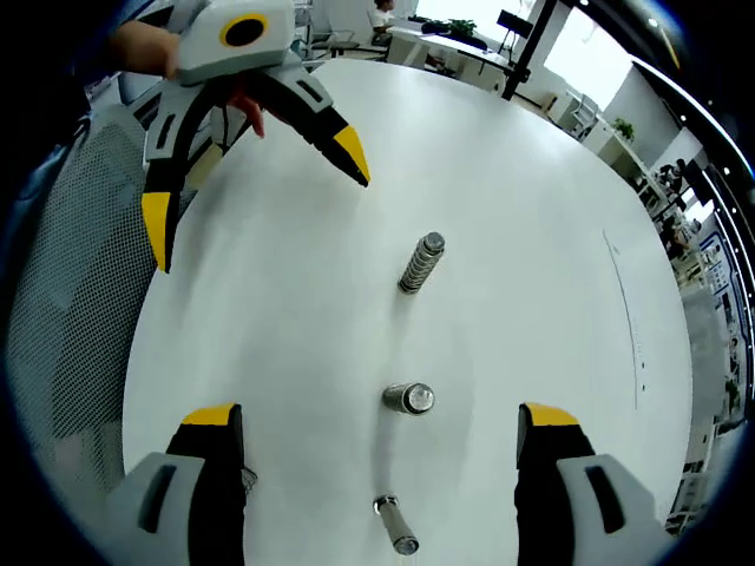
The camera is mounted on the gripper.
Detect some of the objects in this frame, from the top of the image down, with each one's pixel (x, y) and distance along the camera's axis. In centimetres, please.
1. silver metal cylinder: [431, 248], 13.3 cm
2. white desk: [392, 335], 16.9 cm
3. silver metal cylinder: [412, 399], 10.0 cm

